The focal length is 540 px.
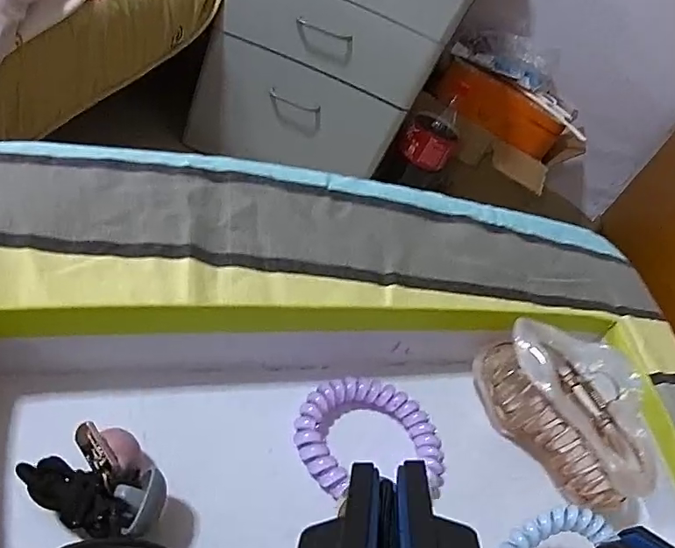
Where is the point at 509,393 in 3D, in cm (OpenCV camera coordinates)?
(6.7, 4.6, 20.0)

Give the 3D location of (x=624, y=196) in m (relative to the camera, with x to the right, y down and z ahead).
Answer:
(0.753, -0.225, 1.281)

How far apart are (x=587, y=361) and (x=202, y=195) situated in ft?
0.59

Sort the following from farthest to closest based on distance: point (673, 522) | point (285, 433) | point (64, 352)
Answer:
1. point (673, 522)
2. point (285, 433)
3. point (64, 352)

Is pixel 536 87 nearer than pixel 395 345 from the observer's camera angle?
No

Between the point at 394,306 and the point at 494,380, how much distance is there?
0.06 m

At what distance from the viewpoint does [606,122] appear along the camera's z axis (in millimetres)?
1239

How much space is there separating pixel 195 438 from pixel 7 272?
95 mm

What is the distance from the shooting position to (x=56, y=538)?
0.400ft

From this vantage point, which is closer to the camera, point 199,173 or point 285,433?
point 285,433

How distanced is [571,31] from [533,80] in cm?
17.9

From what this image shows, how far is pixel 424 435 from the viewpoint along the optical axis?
186 mm

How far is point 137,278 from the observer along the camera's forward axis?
0.638 ft

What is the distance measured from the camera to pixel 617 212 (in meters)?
1.29

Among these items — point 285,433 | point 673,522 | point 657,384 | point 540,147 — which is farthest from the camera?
point 540,147

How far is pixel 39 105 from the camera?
0.57 metres

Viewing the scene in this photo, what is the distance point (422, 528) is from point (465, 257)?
0.20 metres

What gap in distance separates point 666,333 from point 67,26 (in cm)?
70.8

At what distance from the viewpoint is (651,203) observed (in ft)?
3.69

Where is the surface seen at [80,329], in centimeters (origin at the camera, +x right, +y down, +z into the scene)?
(-7.6, 1.4, 14.5)

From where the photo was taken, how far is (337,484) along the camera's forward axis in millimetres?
163

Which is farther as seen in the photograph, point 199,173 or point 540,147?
point 540,147

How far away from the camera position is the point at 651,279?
99.8 centimetres
